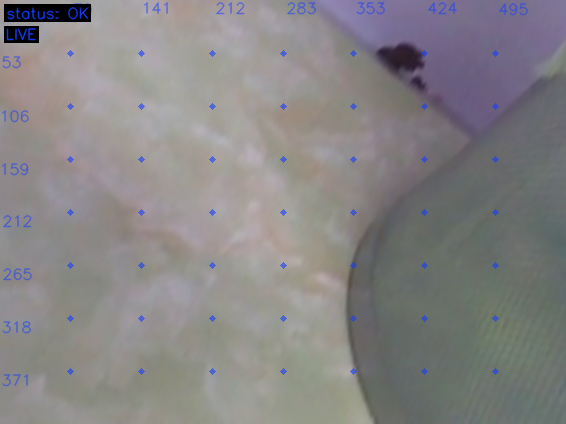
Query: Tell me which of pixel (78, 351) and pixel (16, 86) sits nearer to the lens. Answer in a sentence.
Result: Of pixel (78, 351) and pixel (16, 86), the camera is closer to pixel (78, 351).
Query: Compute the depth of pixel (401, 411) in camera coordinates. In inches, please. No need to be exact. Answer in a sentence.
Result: From the viewpoint of this photo, pixel (401, 411) is 13 inches away.
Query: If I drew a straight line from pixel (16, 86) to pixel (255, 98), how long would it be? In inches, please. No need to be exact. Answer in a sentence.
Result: The actual distance between pixel (16, 86) and pixel (255, 98) is close to 5 inches.
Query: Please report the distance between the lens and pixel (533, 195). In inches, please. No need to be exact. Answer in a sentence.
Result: The distance between the lens and pixel (533, 195) is 11 inches.
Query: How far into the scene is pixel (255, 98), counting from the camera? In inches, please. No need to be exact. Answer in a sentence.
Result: Pixel (255, 98) lies at roughly 16 inches from the camera.
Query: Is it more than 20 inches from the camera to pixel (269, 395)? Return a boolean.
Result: false
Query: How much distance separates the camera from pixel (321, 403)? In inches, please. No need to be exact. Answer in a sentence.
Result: The depth of pixel (321, 403) is 13 inches.
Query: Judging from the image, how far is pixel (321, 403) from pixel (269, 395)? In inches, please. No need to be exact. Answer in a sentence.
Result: The vector from pixel (321, 403) to pixel (269, 395) has a length of 1 inch.
